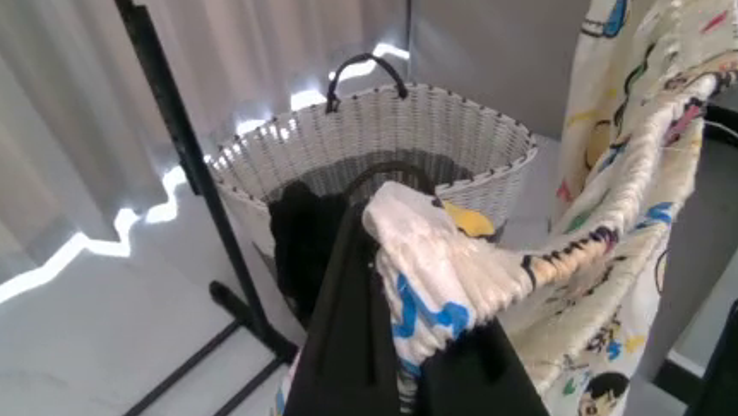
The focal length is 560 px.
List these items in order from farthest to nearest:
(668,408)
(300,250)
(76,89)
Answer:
(76,89), (668,408), (300,250)

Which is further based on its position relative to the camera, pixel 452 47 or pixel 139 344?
pixel 452 47

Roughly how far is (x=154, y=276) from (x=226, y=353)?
30.1 cm

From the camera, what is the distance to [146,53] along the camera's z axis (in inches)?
27.37

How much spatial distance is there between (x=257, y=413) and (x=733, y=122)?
4.440 ft

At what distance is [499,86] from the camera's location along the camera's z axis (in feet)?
5.301

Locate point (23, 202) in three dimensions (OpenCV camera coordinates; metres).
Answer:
(-0.766, -0.012, 1.189)

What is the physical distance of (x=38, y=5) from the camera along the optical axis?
1047 millimetres

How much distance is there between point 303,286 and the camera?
0.775m

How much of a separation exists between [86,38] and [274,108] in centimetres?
56.9

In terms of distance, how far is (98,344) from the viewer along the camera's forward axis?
3.926 feet

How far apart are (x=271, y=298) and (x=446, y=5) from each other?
96.4 cm

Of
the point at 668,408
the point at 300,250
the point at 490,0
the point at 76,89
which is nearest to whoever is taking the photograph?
the point at 300,250

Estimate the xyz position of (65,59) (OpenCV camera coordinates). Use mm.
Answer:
(-630, -311, 1130)

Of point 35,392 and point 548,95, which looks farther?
point 548,95

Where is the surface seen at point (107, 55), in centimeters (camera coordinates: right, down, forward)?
(-57.2, -33.3, 119.3)

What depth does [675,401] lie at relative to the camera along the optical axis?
40.16 inches

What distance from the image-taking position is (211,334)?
120.3 centimetres

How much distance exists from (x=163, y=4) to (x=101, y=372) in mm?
824

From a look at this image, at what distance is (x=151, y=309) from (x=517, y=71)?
113.7cm

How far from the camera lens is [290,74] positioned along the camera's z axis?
1.588 m

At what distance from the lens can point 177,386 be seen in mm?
1118

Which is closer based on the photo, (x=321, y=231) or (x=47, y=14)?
(x=321, y=231)
